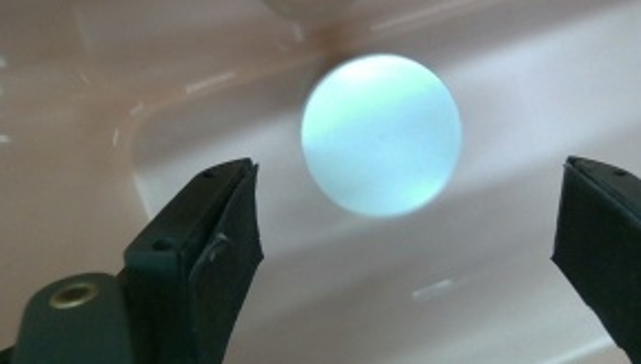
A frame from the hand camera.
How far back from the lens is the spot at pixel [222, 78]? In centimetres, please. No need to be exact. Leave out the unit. 17
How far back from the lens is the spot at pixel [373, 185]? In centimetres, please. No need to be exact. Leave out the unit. 12
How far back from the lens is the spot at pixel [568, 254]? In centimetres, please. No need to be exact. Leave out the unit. 10
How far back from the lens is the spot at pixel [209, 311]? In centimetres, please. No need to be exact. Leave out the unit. 8
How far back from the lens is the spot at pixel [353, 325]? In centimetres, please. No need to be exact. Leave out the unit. 18
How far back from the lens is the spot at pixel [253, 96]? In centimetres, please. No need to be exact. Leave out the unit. 17
